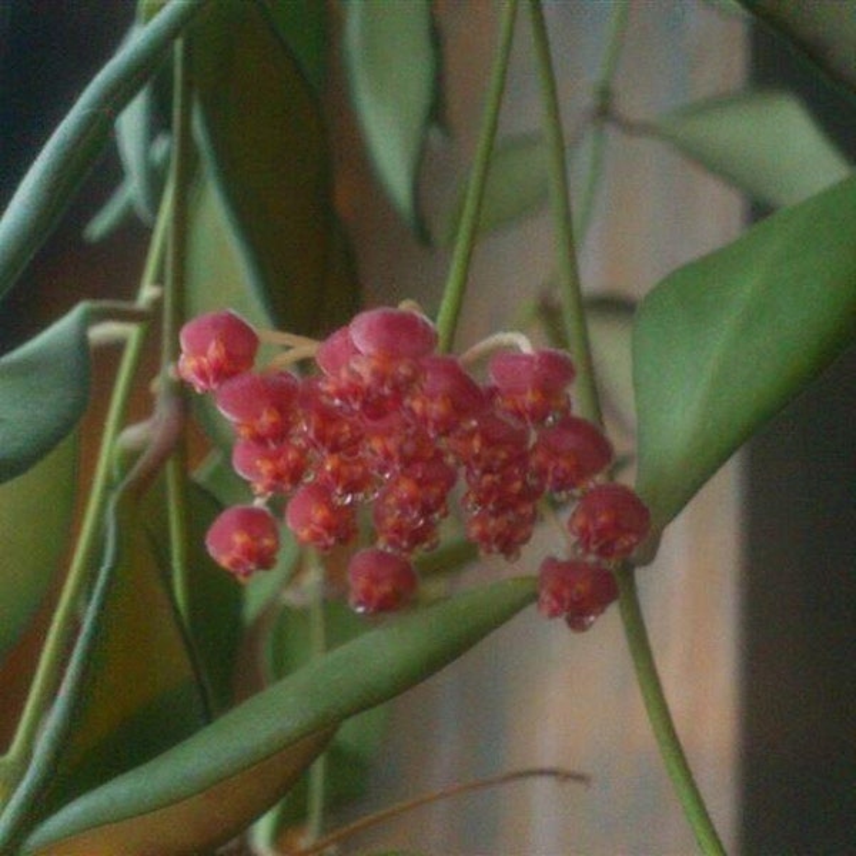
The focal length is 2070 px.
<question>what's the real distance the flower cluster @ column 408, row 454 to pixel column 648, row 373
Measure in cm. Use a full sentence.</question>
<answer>The estimated distance from pixel column 648, row 373 to the flower cluster @ column 408, row 454 is 2.8 cm.</answer>
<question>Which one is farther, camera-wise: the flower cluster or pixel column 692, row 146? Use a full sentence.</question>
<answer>Given the flower cluster and pixel column 692, row 146, the farther one from the lens is pixel column 692, row 146.</answer>
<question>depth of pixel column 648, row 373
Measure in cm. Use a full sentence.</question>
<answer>Seen from the camera, pixel column 648, row 373 lies at a depth of 20.3 cm.</answer>
